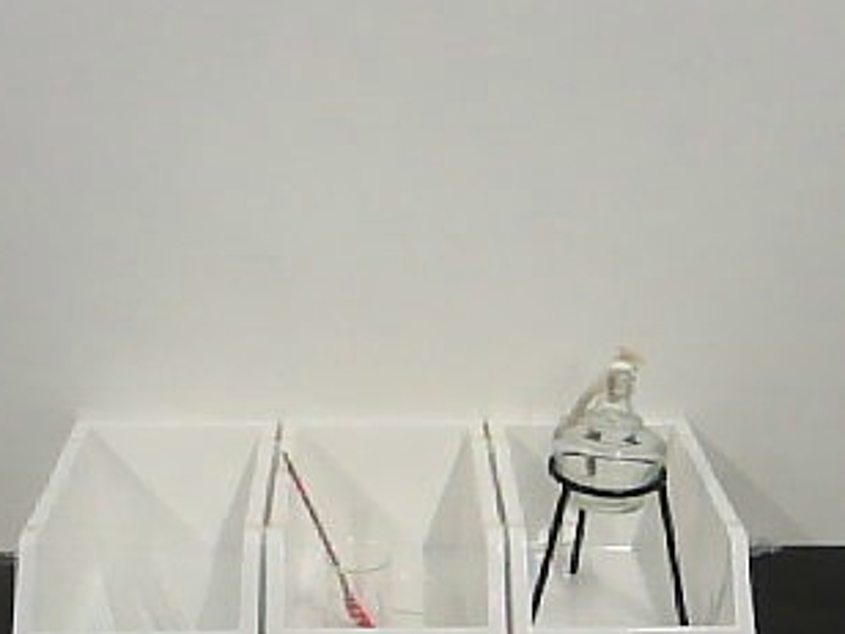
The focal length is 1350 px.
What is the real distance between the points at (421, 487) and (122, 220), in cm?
29.9
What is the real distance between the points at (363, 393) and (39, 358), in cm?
24.3
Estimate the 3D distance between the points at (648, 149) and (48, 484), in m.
0.519
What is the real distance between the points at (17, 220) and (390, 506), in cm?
34.8
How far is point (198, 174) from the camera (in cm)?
95.7
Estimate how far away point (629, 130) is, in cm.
95.1
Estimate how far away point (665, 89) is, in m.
0.939
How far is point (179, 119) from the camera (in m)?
0.943
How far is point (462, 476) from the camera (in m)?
1.041
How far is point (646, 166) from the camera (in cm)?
96.3
